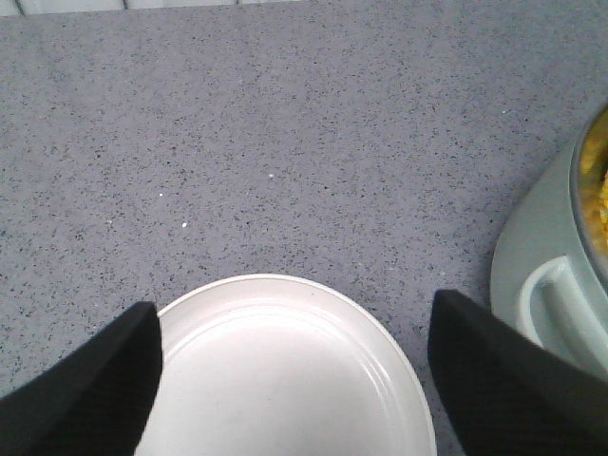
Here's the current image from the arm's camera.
In the wrist camera's image, what's the vertical gap between the white plate near x=279, y=368 and the gripper's pointing direction?
The white plate near x=279, y=368 is 0.138 m down.
Where does the pot near x=549, y=263 sit, left or right, with respect to the gripper?
Right, judging by the image.
I need the approach-axis distance from the fingertips to the pot near x=549, y=263.
Still 0.091 m.
Quick check: fingertips to the white plate near x=279, y=368, along the approach axis, how far?
0.146 m from the fingertips.
